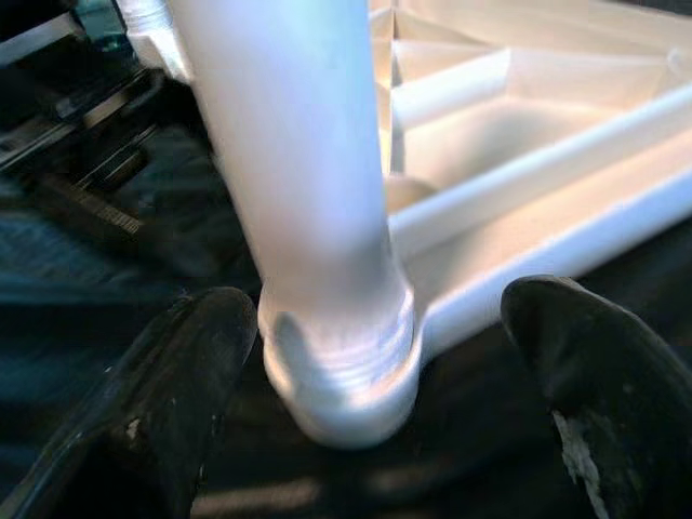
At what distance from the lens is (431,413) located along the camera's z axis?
0.451ft

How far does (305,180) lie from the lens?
0.280ft

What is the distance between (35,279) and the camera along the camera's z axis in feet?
0.656

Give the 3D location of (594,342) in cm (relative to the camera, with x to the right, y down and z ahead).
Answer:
(4.0, 1.4, 7.0)

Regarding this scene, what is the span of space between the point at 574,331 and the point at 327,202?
51 mm

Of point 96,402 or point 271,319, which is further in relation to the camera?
point 271,319

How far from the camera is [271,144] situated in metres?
0.082

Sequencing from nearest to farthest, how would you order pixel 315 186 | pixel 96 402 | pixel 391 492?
pixel 96 402
pixel 315 186
pixel 391 492

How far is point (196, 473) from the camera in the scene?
70mm

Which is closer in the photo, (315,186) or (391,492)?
(315,186)

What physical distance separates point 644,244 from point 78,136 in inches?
8.37

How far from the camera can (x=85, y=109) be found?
0.488ft

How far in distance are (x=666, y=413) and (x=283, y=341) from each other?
82 mm

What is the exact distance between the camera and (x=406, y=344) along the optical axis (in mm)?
121

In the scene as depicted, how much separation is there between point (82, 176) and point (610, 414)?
0.167m

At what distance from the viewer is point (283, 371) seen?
0.385 ft

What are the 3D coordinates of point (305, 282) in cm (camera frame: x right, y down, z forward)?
(-1.0, 0.7, 10.5)

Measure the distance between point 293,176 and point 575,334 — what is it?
2.28 inches

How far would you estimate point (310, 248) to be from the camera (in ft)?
0.318

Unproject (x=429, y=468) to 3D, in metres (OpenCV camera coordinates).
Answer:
(0.024, 0.062, 0.126)

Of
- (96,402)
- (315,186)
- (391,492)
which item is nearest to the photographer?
(96,402)
